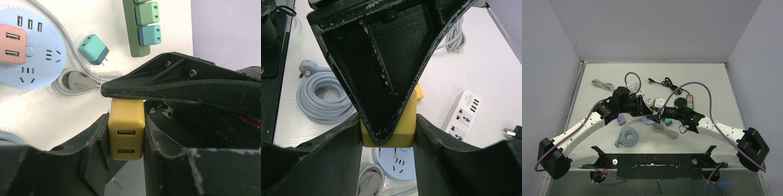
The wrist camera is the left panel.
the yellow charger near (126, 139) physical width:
25 mm
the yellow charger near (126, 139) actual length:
47 mm
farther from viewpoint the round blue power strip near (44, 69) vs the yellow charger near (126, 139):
the round blue power strip
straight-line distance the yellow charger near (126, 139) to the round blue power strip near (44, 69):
193 mm
